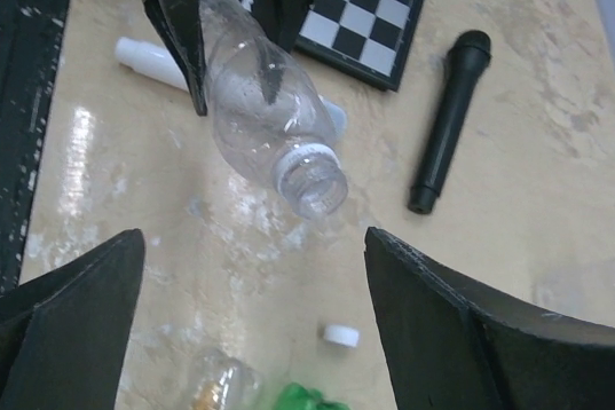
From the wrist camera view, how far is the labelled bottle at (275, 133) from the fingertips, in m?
0.070
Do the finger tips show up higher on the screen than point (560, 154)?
no
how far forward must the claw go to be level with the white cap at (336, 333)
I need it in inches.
3.0
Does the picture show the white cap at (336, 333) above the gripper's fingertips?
no
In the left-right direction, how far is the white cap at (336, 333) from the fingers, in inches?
right 2.8
